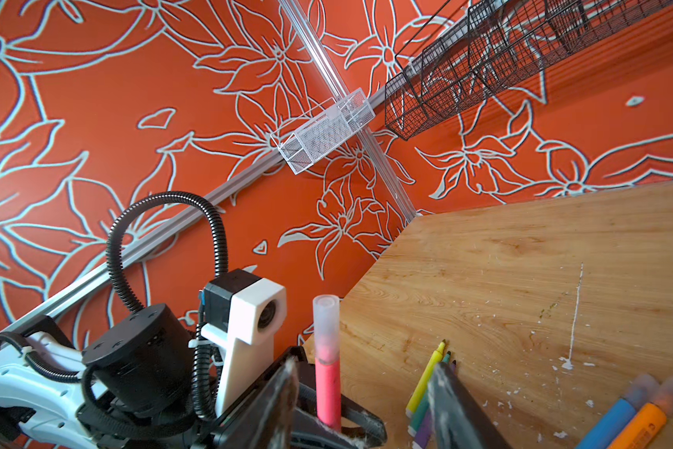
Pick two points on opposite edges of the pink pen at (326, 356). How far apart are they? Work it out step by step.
Actual span ≈ 7.9 cm
Endpoints: (326, 295), (327, 426)
Apparent span = √((327 - 326)² + (426 - 295)²) = 131 px
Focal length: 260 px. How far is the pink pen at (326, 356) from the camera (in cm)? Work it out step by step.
Depth = focal length × actual span / apparent span = 260 × 7.9 / 131 = 15.7 cm
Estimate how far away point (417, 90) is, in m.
0.679
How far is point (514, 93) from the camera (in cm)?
55.0
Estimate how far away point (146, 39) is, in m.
0.613
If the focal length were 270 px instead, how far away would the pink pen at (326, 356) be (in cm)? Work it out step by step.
Depth = focal length × actual span / apparent span = 270 × 7.9 / 131 = 16.3 cm
